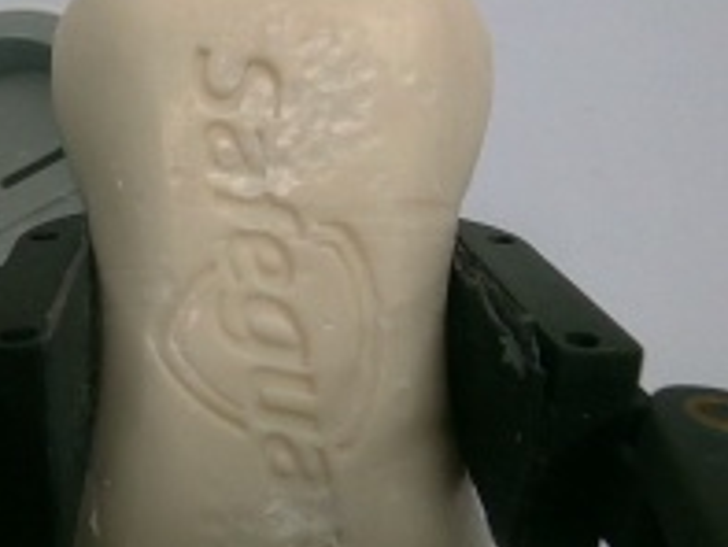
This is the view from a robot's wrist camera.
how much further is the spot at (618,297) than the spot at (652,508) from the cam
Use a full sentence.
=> The distance from the camera to the spot at (618,297) exceeds that to the spot at (652,508) by 5.5 inches.
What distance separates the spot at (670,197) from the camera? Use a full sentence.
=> From the lens, the spot at (670,197) is about 8.8 inches away.
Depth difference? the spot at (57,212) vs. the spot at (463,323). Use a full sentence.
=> The spot at (57,212) is farther from the camera than the spot at (463,323) by 2.4 inches.
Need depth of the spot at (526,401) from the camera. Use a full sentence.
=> The z-distance from the camera to the spot at (526,401) is 3.1 inches.
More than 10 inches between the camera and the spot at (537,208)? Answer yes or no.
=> no
